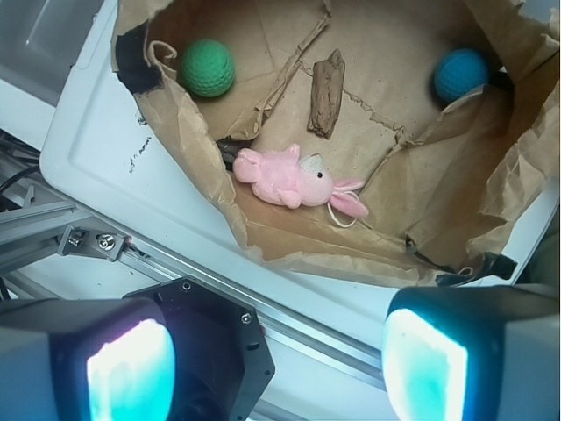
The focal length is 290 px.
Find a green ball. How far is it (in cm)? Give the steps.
Location: (208, 67)
Edge pixels: (208, 39), (208, 97)
Size in the image = 97 − 39 = 58 px
Physical size ≈ 3.9 cm
Depth = focal length × physical size ÷ size in the image = 290 × 3.9 ÷ 58 = 19.5 cm
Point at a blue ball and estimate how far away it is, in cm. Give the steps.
Location: (460, 74)
Edge pixels: (433, 86), (484, 59)
Size in the image = √((484 − 433)² + (86 − 59)²) = 58 px
Physical size ≈ 3.9 cm
Depth = focal length × physical size ÷ size in the image = 290 × 3.9 ÷ 58 = 19.5 cm
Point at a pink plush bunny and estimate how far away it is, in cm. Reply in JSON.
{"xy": [294, 179], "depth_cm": 21.4}
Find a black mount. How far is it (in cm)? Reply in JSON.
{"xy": [219, 351], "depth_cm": 22.5}
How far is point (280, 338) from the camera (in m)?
0.26
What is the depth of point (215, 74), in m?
0.20
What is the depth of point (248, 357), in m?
0.25
